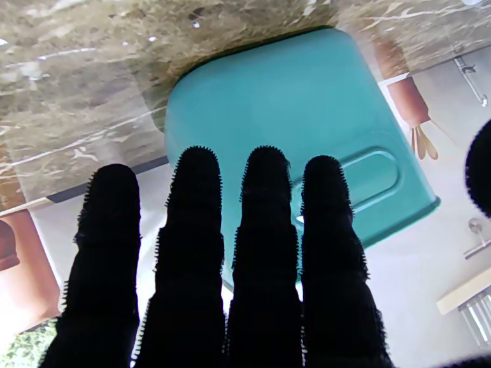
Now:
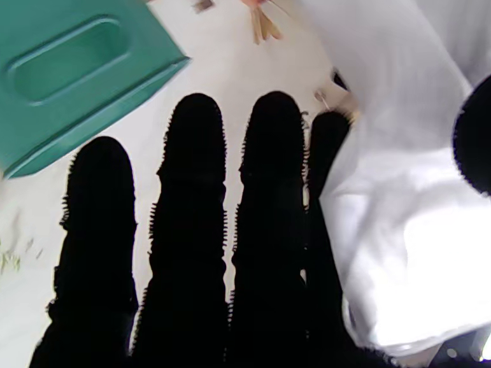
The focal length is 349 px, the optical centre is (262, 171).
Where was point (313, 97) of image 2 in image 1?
[467, 228]
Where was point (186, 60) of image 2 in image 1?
[438, 203]
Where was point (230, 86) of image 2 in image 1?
hidden
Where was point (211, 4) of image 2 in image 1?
hidden
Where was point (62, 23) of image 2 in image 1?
[344, 152]
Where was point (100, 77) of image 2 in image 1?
[369, 212]
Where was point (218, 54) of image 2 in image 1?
hidden
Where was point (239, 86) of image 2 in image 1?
hidden
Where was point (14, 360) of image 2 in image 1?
out of view
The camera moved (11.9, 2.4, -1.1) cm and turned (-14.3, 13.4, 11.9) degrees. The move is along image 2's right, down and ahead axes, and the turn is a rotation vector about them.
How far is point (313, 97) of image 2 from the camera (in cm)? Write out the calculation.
Match in image 1: (467, 228)
Lens distortion: small
With the camera's turn undone = (467, 228) rotated by (14.3, -13.4, -11.9) degrees = (368, 108)
Parallax in x = 368 − 313 = 55 px
Pixels from centre = 368 − 262 = 106 px
Depth = (focal length × move right − pixels from centre × move ahead) ÷ parallax = (349 × 11.9 − 106 × (-1.1)) ÷ 55 = (4153.1 − (-116.6)) ÷ 55 = 4269.7 ÷ 55 = 77.6 cm
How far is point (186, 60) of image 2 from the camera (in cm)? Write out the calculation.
Match in image 1: (438, 203)
Lens distortion: small
With the camera's turn undone = (438, 203) rotated by (14.3, -13.4, -11.9) degrees = (341, 90)
Parallax in x = 341 − 186 = 155 px
Pixels from centre = 341 − 262 = 79 px
Depth = (focal length × move right − pixels from centre × move ahead) ÷ parallax = (349 × 11.9 − 79 × (-1.1)) ÷ 155 = (4153.1 − (-86.9)) ÷ 155 = 4240 ÷ 155 = 27.4 cm
